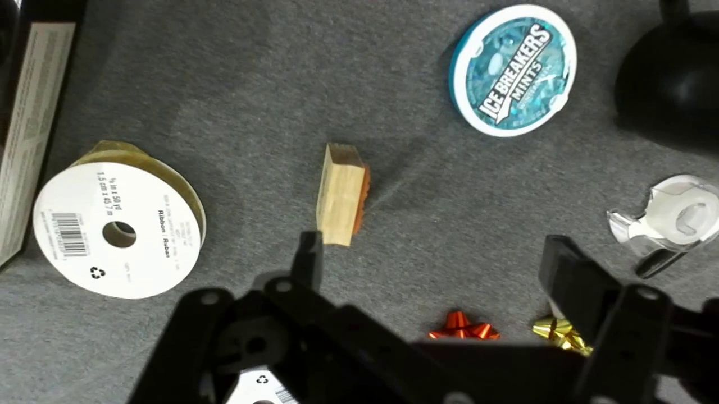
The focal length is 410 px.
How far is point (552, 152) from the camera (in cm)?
29.6
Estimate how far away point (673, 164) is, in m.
0.31
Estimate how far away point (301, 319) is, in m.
0.10
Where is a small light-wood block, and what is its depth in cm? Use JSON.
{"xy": [340, 196], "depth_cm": 23.8}
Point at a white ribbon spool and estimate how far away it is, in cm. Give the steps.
Position in the image: (121, 229)
Endpoints: (74, 164), (169, 288)
Apparent size = √((169 - 74)² + (288 - 164)²) = 156 px
Real size ≈ 9.9 cm
Distance from the camera = focal length × real size / apparent size = 410 × 9.9 / 156 = 26.0 cm
